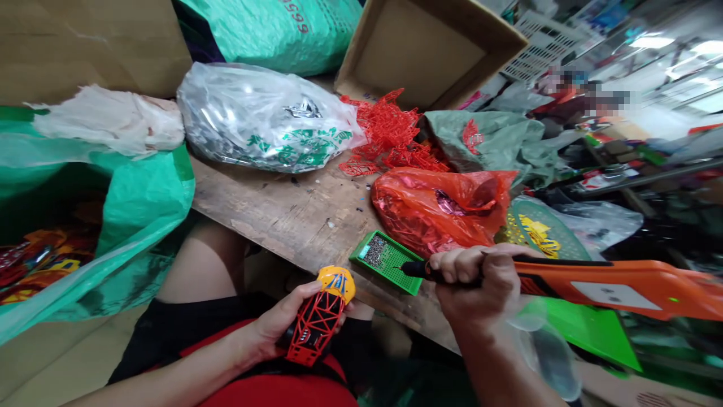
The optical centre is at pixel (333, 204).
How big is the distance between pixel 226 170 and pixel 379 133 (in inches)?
13.78

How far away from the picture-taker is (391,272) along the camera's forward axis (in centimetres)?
33.3

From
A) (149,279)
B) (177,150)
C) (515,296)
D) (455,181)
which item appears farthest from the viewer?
(149,279)

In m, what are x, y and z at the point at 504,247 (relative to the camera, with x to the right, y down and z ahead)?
(0.163, 0.055, 0.171)

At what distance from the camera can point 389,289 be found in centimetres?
33.2

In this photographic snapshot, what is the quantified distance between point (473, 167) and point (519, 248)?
41.4cm

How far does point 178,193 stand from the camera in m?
0.285

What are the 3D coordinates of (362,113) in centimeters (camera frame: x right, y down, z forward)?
(7.8, -32.9, 48.7)

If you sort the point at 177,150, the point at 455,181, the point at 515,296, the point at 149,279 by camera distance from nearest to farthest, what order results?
1. the point at 515,296
2. the point at 177,150
3. the point at 455,181
4. the point at 149,279

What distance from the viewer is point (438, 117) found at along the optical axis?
1.557 feet

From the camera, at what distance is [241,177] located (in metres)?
0.343

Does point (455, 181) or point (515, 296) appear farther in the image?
point (455, 181)

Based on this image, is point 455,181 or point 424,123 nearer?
point 455,181

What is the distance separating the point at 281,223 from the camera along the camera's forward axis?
0.325 meters

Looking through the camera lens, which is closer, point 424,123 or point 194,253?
point 194,253

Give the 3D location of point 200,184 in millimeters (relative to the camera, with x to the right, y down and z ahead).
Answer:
(-233, -46, 312)

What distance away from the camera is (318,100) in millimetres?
412

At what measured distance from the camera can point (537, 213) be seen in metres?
0.556

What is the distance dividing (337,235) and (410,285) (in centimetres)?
17.9

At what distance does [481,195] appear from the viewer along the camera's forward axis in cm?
45.4

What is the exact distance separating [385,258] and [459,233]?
14.0cm

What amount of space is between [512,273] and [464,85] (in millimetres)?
783

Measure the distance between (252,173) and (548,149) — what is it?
2.926ft
